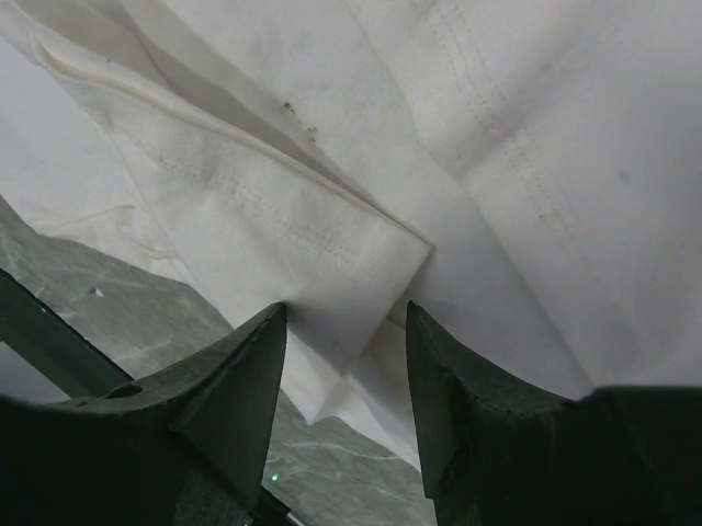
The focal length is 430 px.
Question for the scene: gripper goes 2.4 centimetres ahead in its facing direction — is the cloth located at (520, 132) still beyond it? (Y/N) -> N.
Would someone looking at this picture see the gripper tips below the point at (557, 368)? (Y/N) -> N.
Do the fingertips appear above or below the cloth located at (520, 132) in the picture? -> Below.
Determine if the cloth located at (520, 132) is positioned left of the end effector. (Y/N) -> N.
